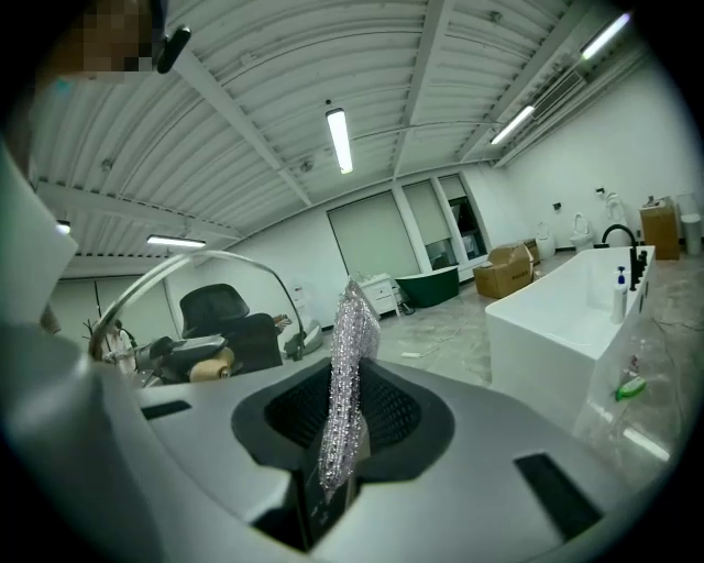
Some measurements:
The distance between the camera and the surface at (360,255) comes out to 3.59 m.
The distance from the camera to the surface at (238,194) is 2.31 m.
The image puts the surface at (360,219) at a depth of 3.58 m.
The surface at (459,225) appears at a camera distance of 3.42 m.
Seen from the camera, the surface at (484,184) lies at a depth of 3.05 m.
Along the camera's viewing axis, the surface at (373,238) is 3.57 m out.
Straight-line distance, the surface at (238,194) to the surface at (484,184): 5.25 m.
